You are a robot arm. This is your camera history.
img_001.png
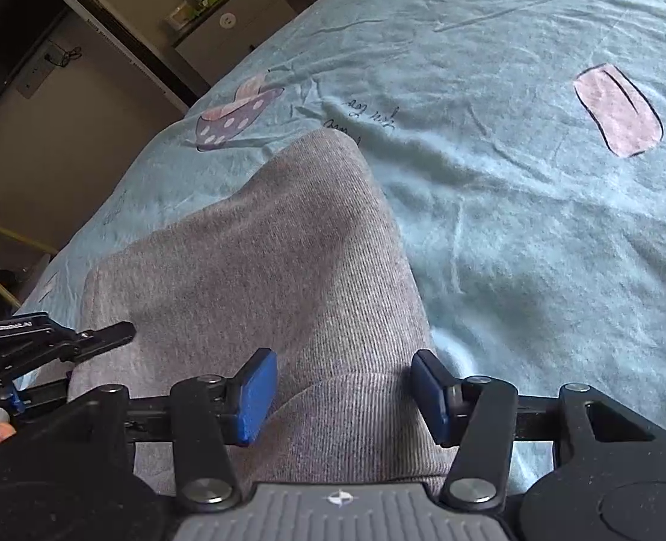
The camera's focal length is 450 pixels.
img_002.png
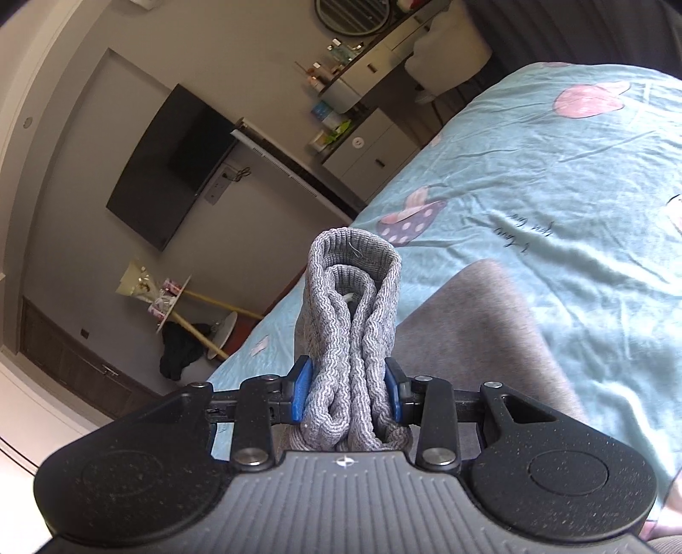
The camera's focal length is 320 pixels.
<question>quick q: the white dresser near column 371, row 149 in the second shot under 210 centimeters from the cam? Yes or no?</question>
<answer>Yes</answer>
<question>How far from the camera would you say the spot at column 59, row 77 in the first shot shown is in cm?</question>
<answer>153.6 centimeters</answer>
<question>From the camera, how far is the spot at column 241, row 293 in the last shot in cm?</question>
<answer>213.4 centimeters</answer>
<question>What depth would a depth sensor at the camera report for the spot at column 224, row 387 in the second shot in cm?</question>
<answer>75.0 centimeters</answer>
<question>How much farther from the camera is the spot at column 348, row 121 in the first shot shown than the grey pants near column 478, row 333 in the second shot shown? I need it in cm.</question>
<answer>10.2 centimeters</answer>
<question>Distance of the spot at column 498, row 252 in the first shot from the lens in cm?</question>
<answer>19.2 centimeters</answer>
